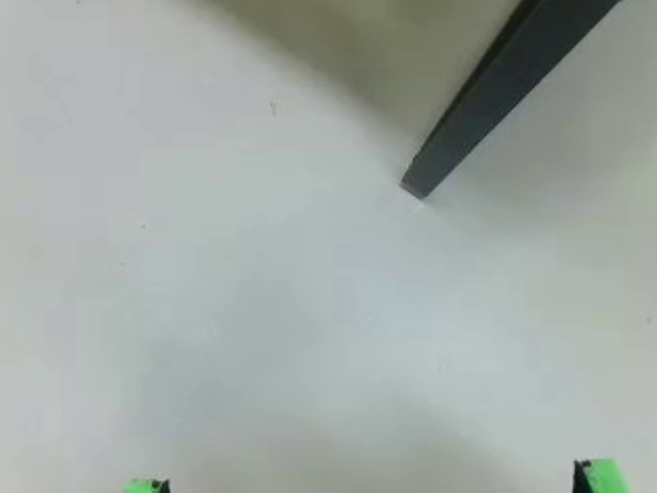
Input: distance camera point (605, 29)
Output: 28.7 cm.
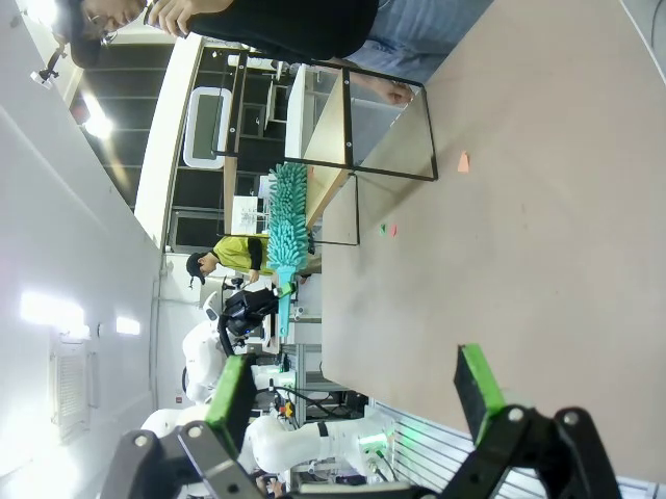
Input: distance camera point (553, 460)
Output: 8.1 cm.
